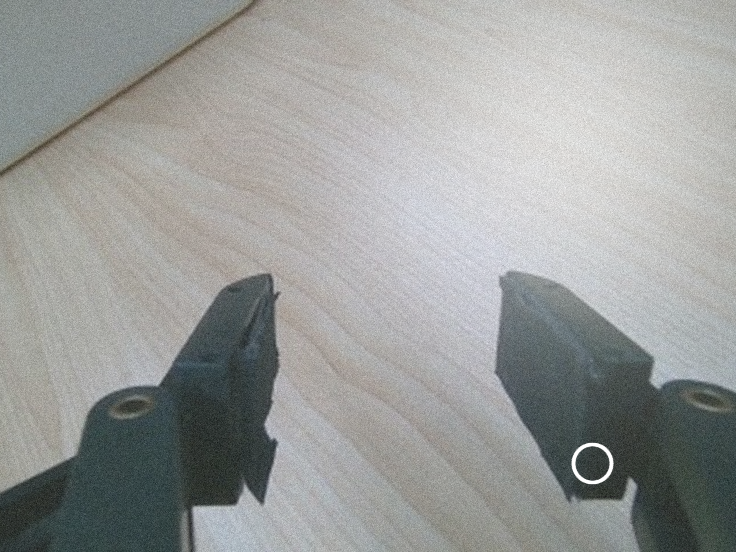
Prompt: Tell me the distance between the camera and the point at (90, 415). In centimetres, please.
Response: 6.3 centimeters from the camera.

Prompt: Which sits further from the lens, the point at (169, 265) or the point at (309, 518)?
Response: The more distant is the point at (169, 265).

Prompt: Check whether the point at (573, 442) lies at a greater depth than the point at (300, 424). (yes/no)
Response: No.

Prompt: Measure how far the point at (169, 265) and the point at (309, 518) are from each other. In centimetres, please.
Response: It comes to 13.8 centimeters.

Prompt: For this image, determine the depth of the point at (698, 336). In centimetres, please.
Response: Depth: 17.3 centimeters.

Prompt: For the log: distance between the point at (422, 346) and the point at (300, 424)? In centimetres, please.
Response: Somewhere around 5.4 centimeters.

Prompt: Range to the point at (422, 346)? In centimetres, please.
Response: Depth: 19.1 centimeters.

